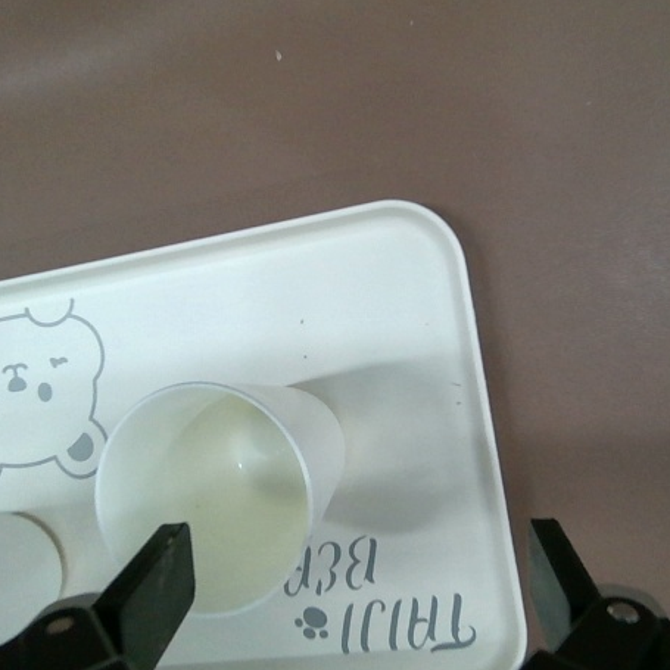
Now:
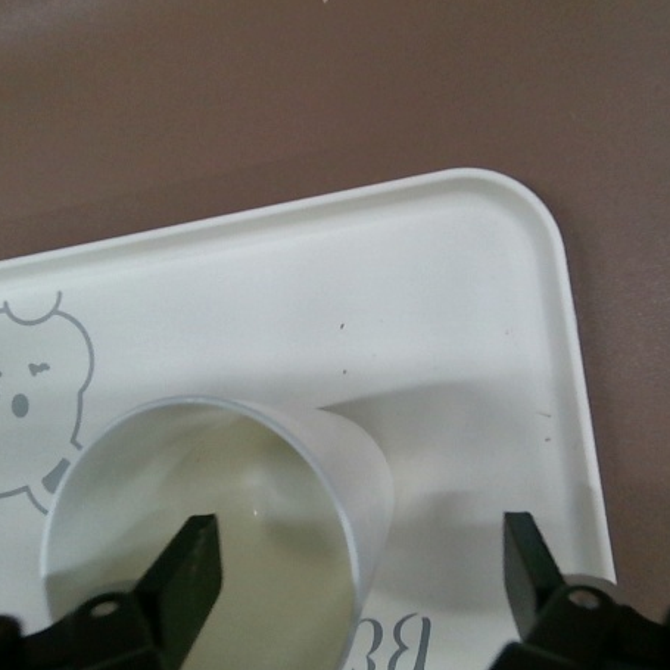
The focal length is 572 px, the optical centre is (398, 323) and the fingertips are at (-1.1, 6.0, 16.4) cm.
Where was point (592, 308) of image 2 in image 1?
[491, 303]
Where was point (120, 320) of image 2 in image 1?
[124, 321]
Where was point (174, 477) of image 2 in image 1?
[179, 443]
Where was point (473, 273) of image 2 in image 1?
[400, 279]
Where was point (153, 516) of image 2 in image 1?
[166, 474]
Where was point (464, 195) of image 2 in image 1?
[391, 219]
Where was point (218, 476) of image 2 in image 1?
[211, 439]
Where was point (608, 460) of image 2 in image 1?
[503, 416]
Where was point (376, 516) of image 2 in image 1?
[331, 466]
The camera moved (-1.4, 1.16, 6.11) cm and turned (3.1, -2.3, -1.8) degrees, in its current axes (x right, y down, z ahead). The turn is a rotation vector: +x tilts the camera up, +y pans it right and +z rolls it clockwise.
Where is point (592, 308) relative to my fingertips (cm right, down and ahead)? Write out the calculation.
In image 1: (491, 303)
Lens distortion: small
Without the rotation = (491, 303) rotated by (-3.1, 2.3, 1.8) degrees = (515, 337)
Disparity in x = 515 − 592 = -77 px
Pixels from centre = 515 − 398 = 117 px
Depth = (focal length × move right − pixels from centre × move ahead) ÷ disparity = (572 × (-1.4) − 117 × 6.11) ÷ (-77) = (-800.8 − 714.87) ÷ (-77) = -1515.67 ÷ (-77) = 19.7 cm
Right of the camera = (x − centre x) × depth ÷ focal length = (592 − 398) × 19.7 ÷ 572 = 6.7 cm
Down from the camera = (y − centre y) × depth ÷ focal length = (308 − 323) × 19.7 ÷ 572 = -0.5 cm
Offset = (right, down, depth) − fingertips = (6.7, -0.5, 19.7) − (-1.1, 6.0, 16.4) = (7.8, -6.5, 3.3) cm
Between the fingers? no
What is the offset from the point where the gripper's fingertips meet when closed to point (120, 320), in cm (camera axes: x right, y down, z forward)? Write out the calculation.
In image 1: (124, 321)
Lens distortion: small
Without the rotation = (124, 321) rotated by (-3.1, 2.3, 1.8) degrees = (151, 344)
Disparity in x = 151 − 120 = 31 px
Pixels from centre = 151 − 398 = -247 px
Depth = (focal length × move right − pixels from centre × move ahead) ÷ disparity = (572 × (-1.4) − (-247) × 6.11) ÷ 31 = (-800.8 − (-1509.17)) ÷ 31 = 708.37 ÷ 31 = 22.9 cm
Right of the camera = (x − centre x) × depth ÷ focal length = (120 − 398) × 22.9 ÷ 572 = -11.1 cm
Down from the camera = (y − centre y) × depth ÷ focal length = (320 − 323) × 22.9 ÷ 572 = -0.1 cm
Offset = (right, down, depth) − fingertips = (-11.1, -0.1, 22.9) − (-1.1, 6.0, 16.4) = (-10.0, -6.1, 6.5) cm
Between the fingers? no
